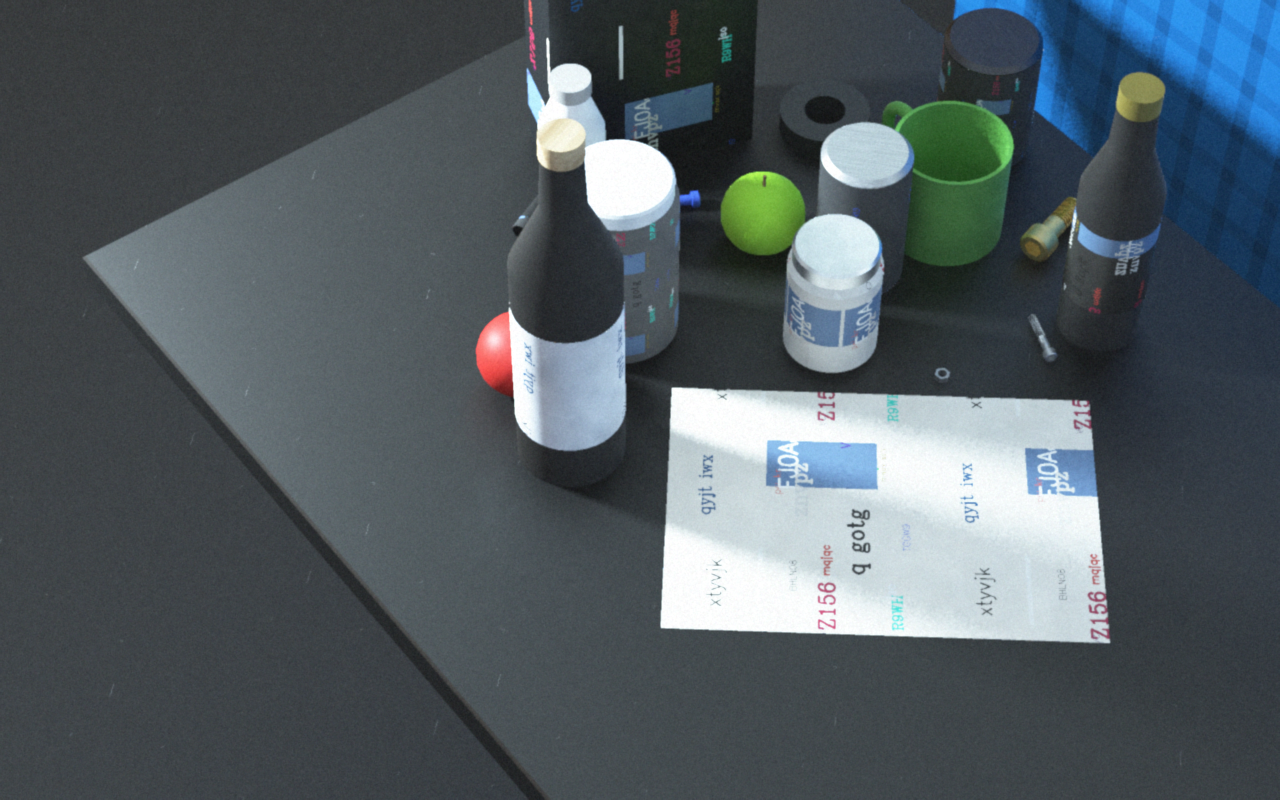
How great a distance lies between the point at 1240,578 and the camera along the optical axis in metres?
1.793

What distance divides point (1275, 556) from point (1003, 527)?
18.4 centimetres

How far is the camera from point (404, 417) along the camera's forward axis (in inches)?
74.25

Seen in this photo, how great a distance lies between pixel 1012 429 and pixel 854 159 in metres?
0.221

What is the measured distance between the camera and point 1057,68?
8.018 feet

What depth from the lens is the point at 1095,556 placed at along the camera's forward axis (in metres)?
1.805

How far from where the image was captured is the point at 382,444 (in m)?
1.870

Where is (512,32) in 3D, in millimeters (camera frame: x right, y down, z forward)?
(-165, -474, 3433)

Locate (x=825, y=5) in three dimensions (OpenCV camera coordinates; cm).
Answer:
(15.1, -32.2, 216.9)

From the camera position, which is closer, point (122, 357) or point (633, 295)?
point (633, 295)

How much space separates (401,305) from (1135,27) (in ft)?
2.472

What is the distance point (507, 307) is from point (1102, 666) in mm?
513

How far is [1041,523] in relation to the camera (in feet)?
5.981

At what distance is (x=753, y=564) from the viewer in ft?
5.908

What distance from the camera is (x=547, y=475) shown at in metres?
1.841

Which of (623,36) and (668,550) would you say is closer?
(668,550)

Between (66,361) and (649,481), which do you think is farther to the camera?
(66,361)
